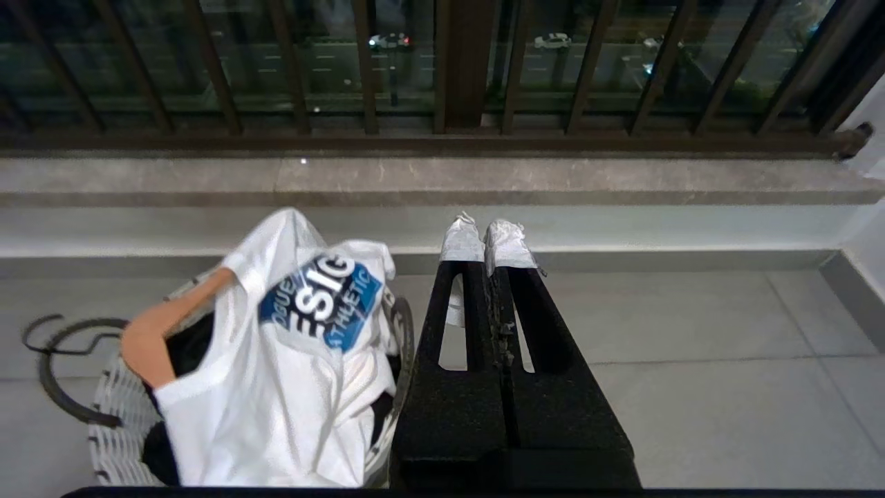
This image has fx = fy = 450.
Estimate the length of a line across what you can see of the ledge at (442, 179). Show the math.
Real span: about 9.4 cm
Edges: (442, 158), (442, 205)
Apparent span = 205 - 158 = 47 px
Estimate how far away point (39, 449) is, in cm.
77.1
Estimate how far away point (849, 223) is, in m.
0.958
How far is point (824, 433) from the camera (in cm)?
82.3
